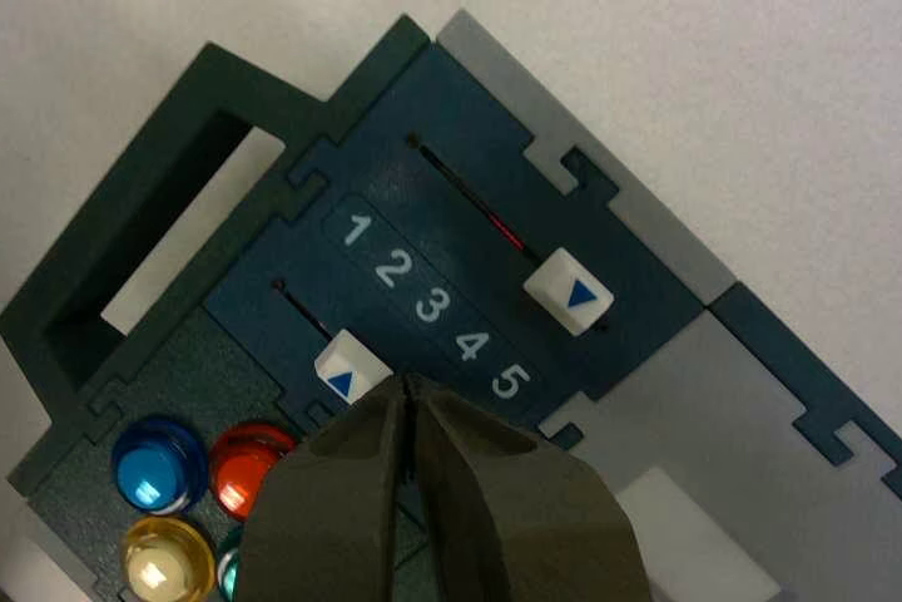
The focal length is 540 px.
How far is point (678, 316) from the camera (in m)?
0.137
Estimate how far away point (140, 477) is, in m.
0.162
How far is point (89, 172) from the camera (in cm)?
25.2
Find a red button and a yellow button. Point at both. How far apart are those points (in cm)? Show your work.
Red button: pixel (254, 444), depth ≈ 15.7 cm
Yellow button: pixel (169, 565), depth ≈ 16.7 cm
Offset in the image plane ≈ 5.0 cm
Depth offset = 16.7 - 15.7 = 1.0 cm
Straight-line distance = √(offset in the image plane² + depth offset²) = √(5.0² + 1.0²) = 5.1 cm
